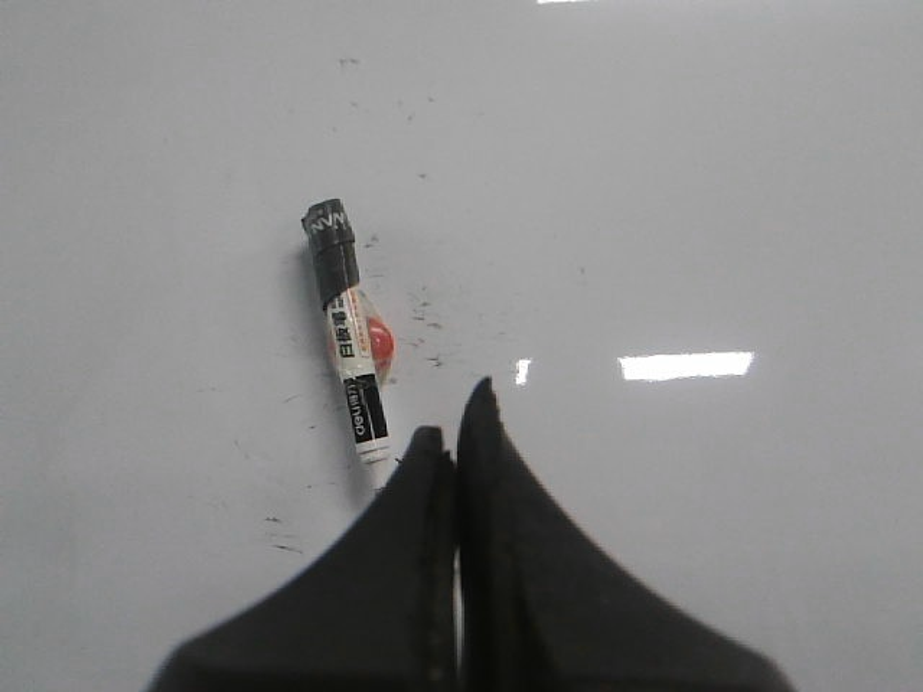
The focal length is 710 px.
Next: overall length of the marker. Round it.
Roughly 0.12 m.
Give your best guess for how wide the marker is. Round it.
Roughly 0.02 m.
